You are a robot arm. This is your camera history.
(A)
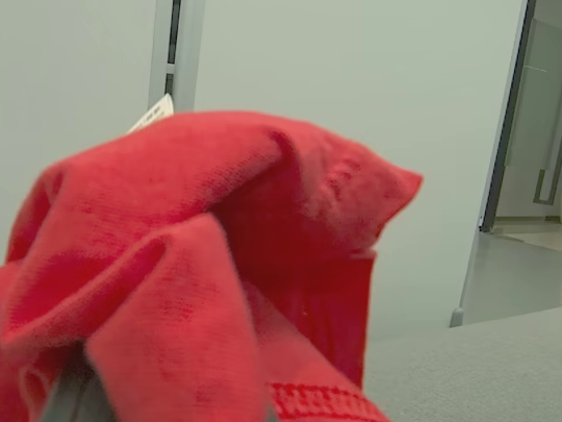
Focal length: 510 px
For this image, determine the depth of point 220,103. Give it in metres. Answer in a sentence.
It's 0.89 m away.
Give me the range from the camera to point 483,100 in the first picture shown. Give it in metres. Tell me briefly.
1.45 m or so.
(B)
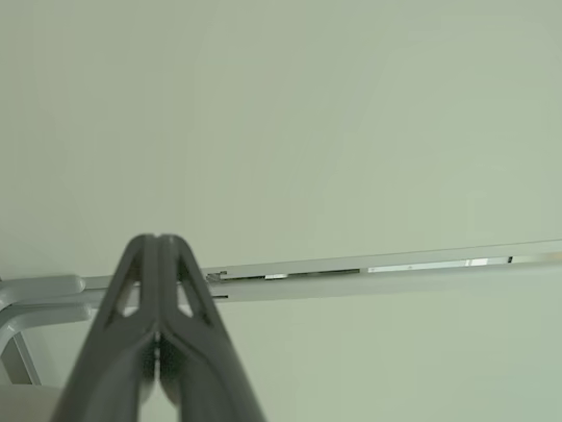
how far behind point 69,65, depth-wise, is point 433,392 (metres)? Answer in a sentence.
That's about 0.47 m.
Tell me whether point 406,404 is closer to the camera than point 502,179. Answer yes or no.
no
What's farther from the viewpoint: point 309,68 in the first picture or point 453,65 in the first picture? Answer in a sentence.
That's point 453,65 in the first picture.
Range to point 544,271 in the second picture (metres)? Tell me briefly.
Around 0.99 m.
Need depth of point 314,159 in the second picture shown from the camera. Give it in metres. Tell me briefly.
Somewhere near 0.81 m.
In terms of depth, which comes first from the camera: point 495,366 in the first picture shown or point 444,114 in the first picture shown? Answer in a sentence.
I'd say point 495,366 in the first picture shown.
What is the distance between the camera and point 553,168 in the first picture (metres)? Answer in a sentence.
The camera is 5.20 m from point 553,168 in the first picture.
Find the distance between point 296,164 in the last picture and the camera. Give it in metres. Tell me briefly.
Approximately 0.81 m.
